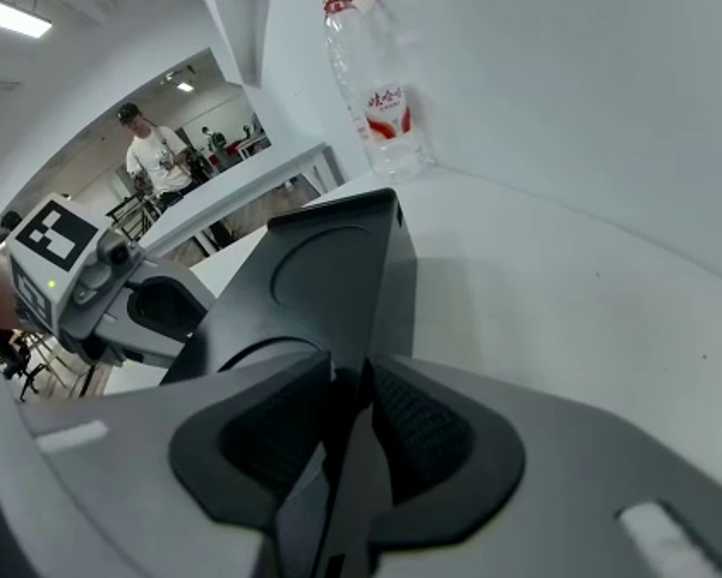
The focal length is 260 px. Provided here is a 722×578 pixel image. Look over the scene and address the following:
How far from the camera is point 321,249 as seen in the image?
6.80 inches

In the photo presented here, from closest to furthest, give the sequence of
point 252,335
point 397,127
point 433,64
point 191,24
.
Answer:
point 252,335, point 433,64, point 397,127, point 191,24

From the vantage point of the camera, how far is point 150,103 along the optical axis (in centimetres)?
289.1

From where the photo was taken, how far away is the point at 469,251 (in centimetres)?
23.2

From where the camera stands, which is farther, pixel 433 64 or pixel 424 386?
pixel 433 64

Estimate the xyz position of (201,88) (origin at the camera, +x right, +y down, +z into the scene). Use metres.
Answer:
(-2.829, -3.355, 3.165)

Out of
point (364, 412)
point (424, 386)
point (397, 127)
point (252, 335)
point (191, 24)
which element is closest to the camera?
point (424, 386)

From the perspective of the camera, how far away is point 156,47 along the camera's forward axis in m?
1.71

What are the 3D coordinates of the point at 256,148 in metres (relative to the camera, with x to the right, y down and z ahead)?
(-1.875, -2.426, 3.905)

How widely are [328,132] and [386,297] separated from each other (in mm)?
934

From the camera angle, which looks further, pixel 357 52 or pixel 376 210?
pixel 357 52

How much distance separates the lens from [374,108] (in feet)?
0.96

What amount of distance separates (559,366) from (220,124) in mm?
5353

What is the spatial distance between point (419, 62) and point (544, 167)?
21.0 centimetres

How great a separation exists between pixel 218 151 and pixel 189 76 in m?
1.48

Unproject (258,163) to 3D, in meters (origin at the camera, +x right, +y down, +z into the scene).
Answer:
(-0.528, -0.618, 1.146)

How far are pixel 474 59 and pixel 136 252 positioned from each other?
38.8cm

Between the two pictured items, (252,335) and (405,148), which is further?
(405,148)

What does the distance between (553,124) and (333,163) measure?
0.98m

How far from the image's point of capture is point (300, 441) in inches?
3.89

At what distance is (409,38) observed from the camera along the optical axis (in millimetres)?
232

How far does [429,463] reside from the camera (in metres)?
0.08

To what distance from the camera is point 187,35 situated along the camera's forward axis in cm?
178.4
